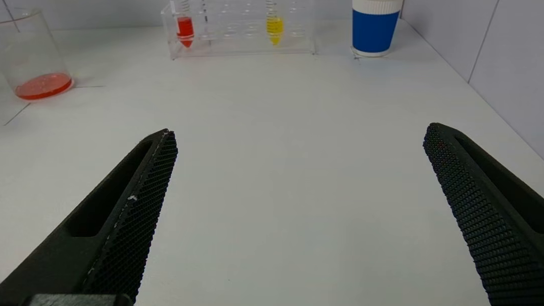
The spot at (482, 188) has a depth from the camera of nine centimetres.
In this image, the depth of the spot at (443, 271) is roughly twenty-three centimetres.
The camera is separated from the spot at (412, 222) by twenty-six centimetres.
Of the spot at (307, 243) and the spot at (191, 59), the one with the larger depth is the spot at (191, 59).
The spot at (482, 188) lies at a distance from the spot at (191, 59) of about fifty-one centimetres.
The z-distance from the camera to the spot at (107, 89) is forty-seven centimetres.
